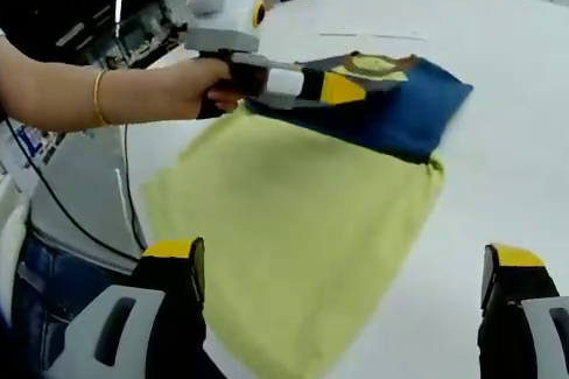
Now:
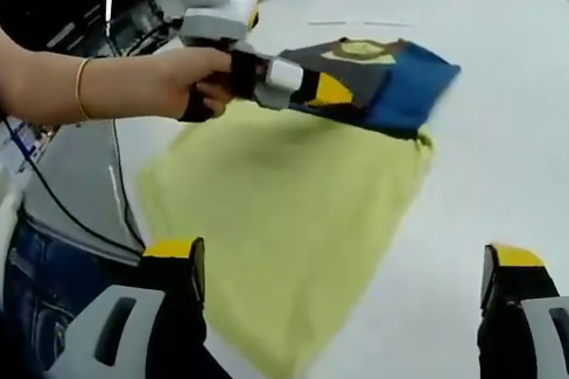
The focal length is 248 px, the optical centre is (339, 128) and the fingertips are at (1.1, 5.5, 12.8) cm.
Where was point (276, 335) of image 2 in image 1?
[284, 348]
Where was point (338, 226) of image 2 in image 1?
[348, 248]
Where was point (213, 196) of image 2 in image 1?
[222, 210]
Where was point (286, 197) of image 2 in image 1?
[296, 216]
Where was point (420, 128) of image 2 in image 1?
[432, 154]
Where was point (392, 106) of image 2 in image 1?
[404, 127]
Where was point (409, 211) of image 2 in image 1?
[420, 236]
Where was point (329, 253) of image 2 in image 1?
[339, 273]
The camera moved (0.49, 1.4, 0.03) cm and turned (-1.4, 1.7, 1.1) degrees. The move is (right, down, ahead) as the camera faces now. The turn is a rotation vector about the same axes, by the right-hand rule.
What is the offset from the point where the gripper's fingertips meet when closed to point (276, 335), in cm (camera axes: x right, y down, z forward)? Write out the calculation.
Same point in image 1: (284, 348)
Lens distortion: too large to triangulate
Depth by eye: about 12.1 cm
Right of the camera: about -4.2 cm
Down from the camera: about 14.2 cm
From the fingertips = (right, down, depth) - fingertips = (-4.2, 14.2, 12.1) - (1.1, 5.5, 12.8) = (-5.3, 8.7, -0.7) cm
Would closing now pinch that exact spot? no
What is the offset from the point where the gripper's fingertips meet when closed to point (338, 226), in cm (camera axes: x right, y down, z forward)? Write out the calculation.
Same point in image 1: (348, 248)
Lens distortion: too large to triangulate
Depth by eye: about 18.2 cm
Right of the camera: about 0.0 cm
Down from the camera: about 7.7 cm
From the fingertips = (right, down, depth) - fingertips = (0.0, 7.7, 18.2) - (1.1, 5.5, 12.8) = (-1.1, 2.2, 5.4) cm
Would closing now pinch that exact spot? no
